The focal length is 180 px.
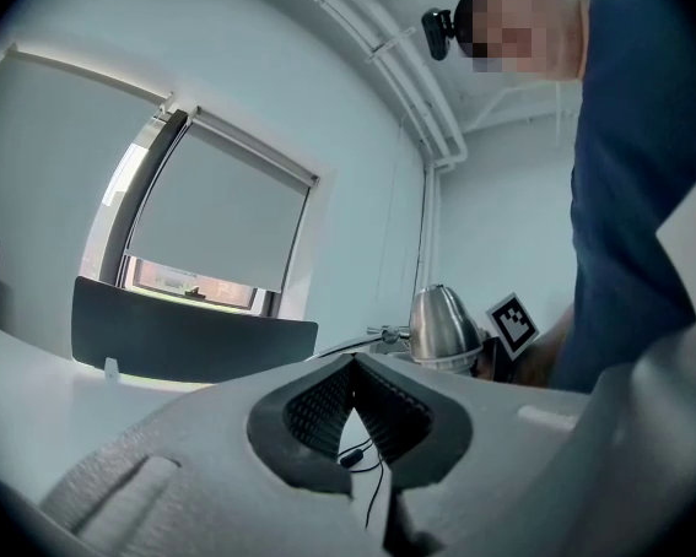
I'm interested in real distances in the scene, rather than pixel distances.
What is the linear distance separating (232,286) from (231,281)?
0.345 metres

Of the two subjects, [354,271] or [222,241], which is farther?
[354,271]

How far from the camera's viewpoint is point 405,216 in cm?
142.7

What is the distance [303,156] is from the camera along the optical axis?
2.799 ft

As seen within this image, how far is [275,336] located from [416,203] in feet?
5.247

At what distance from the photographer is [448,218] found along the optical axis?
5.651ft

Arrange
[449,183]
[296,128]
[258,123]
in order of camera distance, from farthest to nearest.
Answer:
[449,183]
[296,128]
[258,123]

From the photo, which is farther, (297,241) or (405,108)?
(405,108)

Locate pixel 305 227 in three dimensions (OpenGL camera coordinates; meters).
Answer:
(-0.230, 0.268, -0.949)

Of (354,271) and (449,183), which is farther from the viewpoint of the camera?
(449,183)

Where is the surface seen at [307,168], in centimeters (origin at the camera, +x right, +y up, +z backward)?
(-23.5, 61.6, -93.5)

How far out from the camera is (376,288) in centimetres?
115.9

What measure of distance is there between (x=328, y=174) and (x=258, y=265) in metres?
0.613

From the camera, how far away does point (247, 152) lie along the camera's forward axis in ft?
2.398

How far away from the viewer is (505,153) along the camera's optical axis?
137.4 centimetres

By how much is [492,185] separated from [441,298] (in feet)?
7.070

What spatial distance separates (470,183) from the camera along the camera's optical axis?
5.289ft

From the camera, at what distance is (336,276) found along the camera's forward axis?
0.914m

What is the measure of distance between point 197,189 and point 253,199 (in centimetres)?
25.8

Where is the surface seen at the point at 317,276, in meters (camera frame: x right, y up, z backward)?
(-0.138, 0.008, -0.830)

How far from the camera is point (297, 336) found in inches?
26.97

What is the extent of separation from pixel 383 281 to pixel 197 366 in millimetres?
1057

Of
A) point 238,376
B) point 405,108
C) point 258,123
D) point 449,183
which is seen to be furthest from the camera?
point 449,183
